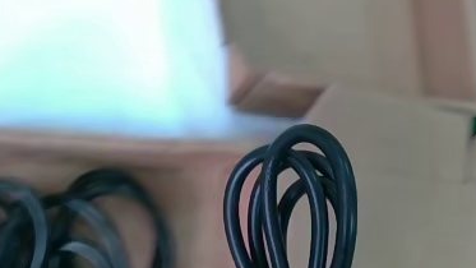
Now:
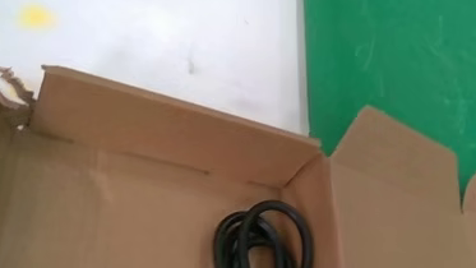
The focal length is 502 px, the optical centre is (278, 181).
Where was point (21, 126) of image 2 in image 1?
out of view
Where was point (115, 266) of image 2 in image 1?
out of view
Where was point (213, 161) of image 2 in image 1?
out of view
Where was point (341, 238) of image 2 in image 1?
out of view
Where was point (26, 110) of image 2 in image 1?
out of view
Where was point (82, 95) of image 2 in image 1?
out of view
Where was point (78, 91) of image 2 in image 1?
out of view
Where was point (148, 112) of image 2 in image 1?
out of view
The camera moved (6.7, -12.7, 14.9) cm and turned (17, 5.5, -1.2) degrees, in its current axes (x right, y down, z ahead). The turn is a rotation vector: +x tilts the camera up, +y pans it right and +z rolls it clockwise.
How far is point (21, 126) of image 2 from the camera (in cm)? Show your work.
Same point in image 1: out of view, so can't triangulate
Depth ≈ 27.7 cm
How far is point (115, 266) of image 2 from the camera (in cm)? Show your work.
Same point in image 1: out of view, so can't triangulate
Depth ≈ 27.6 cm
